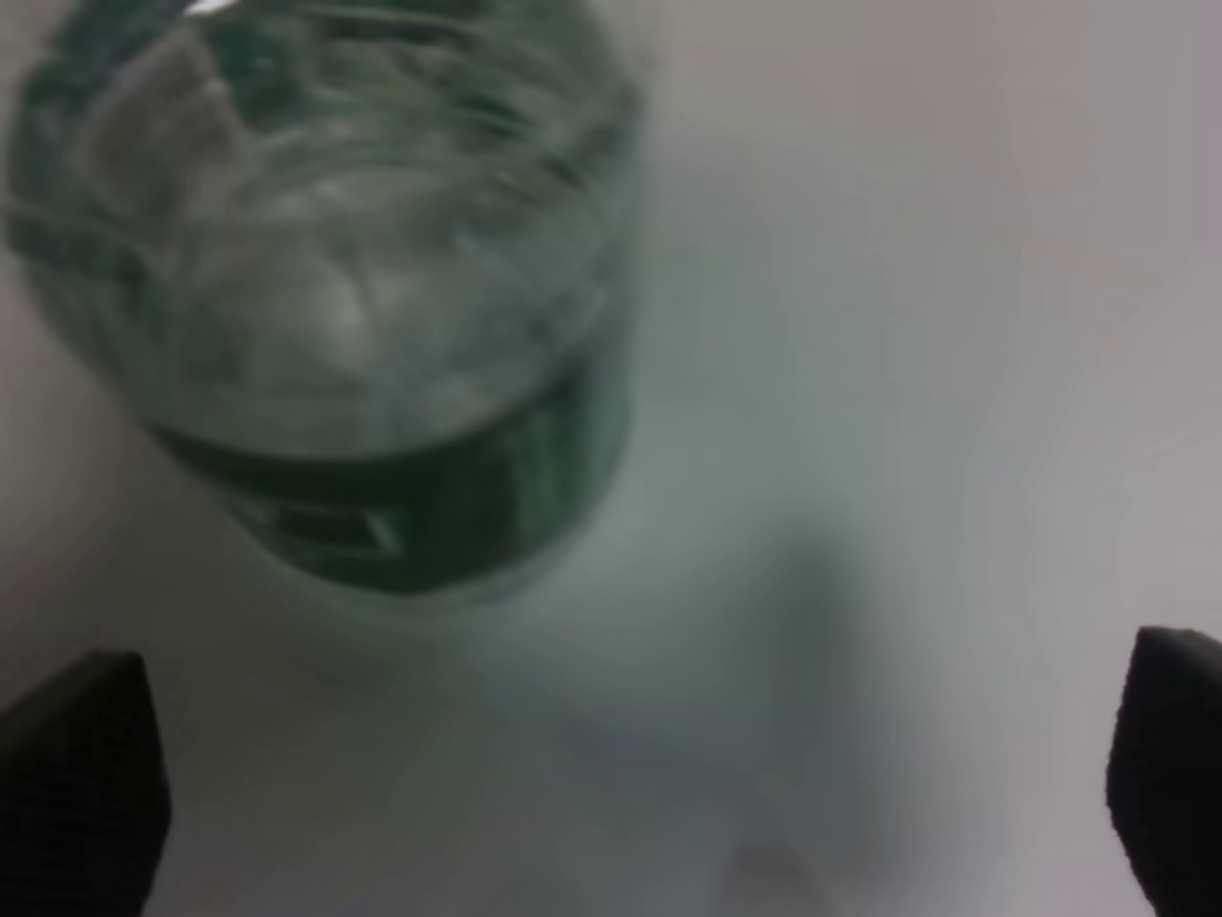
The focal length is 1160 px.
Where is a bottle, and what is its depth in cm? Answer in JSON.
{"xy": [363, 287], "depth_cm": 18.2}
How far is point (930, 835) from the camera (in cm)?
15.3
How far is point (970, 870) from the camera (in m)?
0.151
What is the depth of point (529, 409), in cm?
17.6
